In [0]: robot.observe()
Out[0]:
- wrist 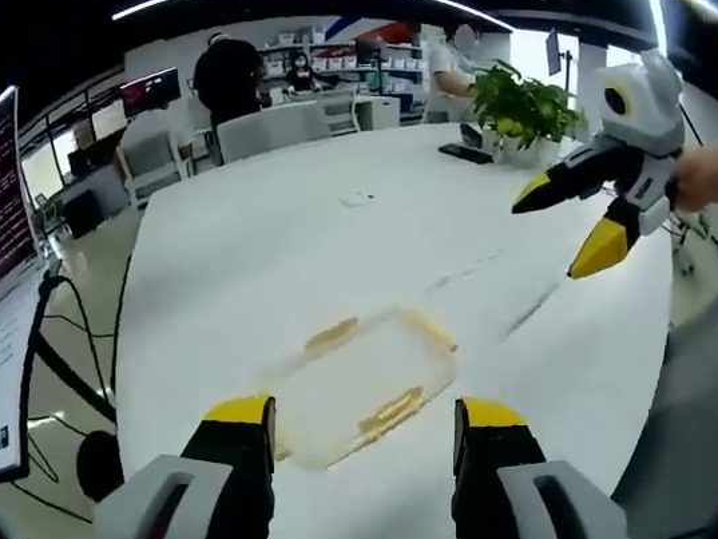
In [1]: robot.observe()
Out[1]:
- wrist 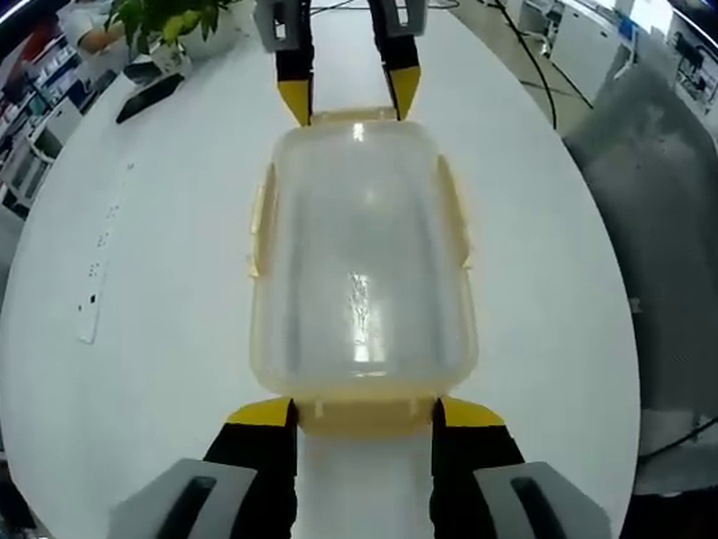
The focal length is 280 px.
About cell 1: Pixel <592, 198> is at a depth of 232 mm.
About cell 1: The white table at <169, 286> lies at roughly 222 mm from the camera.
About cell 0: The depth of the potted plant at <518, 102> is 616 mm.
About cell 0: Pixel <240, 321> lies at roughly 314 mm from the camera.
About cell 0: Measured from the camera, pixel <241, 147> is 928 mm away.
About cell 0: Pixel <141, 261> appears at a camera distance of 438 mm.
